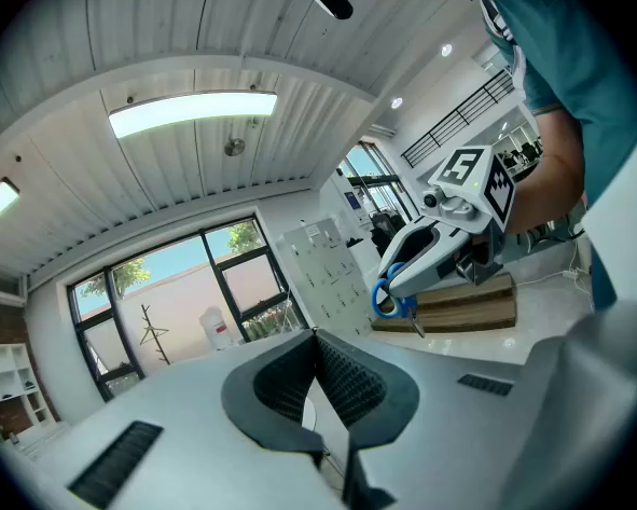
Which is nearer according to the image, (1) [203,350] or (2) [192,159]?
(2) [192,159]

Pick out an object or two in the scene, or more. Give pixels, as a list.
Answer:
- scissors (383, 297)

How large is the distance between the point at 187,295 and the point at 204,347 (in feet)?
2.971

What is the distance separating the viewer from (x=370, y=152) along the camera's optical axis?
6.568 meters

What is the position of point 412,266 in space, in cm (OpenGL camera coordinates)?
(10.5, -1.4, -16.8)

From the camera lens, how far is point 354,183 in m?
5.047

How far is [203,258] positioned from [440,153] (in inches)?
409.76

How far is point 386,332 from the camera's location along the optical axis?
7.711 ft

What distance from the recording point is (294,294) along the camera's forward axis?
2.948 metres

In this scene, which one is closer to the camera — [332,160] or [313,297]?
[313,297]

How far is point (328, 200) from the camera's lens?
12.465 ft

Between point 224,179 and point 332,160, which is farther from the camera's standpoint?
point 332,160

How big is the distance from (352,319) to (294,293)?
1.129 meters

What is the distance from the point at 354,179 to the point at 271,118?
397.7 centimetres

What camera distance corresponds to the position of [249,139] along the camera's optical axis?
1.800m

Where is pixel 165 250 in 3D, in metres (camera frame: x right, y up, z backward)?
(-2.664, 0.061, -2.201)

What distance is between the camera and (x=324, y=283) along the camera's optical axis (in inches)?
98.58

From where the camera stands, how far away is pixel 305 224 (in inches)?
104.93
